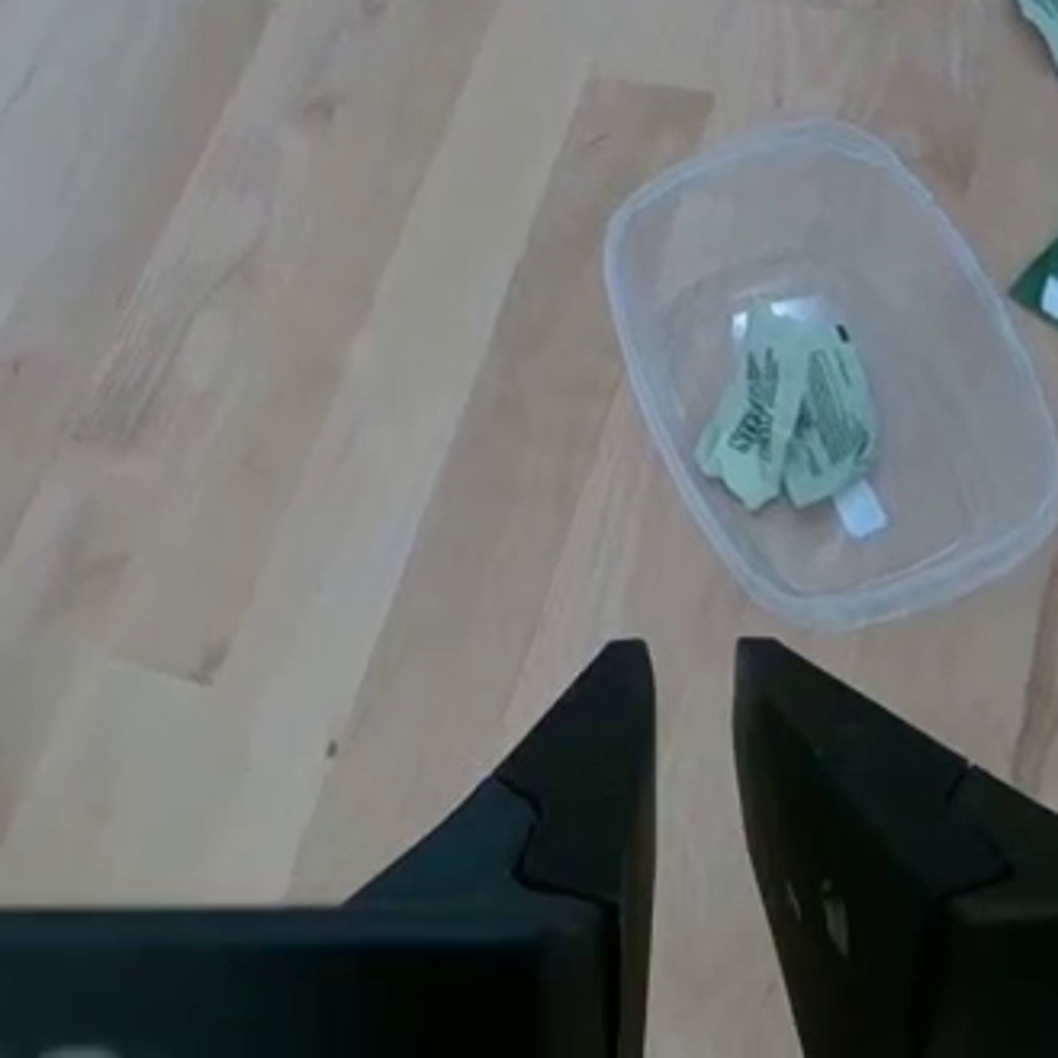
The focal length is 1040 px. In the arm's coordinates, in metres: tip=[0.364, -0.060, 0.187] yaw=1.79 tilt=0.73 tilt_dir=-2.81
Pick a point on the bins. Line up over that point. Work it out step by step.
Bins: pixel (918, 336)
Spot straight below the gripper: (697, 812)
Error right in the image ≈ 0.075 m
Error up in the image ≈ 0.144 m
Image right, in the arm's axes = (cos(yaw), sin(yaw)) = (cos(1.79), sin(1.79)) = (-0.217, 0.976)
Image up, in the arm's axes = (-sin(yaw), cos(yaw)) = (-0.976, -0.217)
Move = error right × image right + error up × image up = 0.075 × (-0.217, 0.976) + 0.144 × (-0.976, -0.217) = (-0.157, 0.042) m
New position = tip + move = (0.364, -0.060) + (-0.157, 0.042) = (0.207, -0.018) m
Distance to move = √((-0.157)² + 0.042²) = 0.163 m
Lined up before the move (within 0.02 m)? 0.163 ≥ 0.02, so no
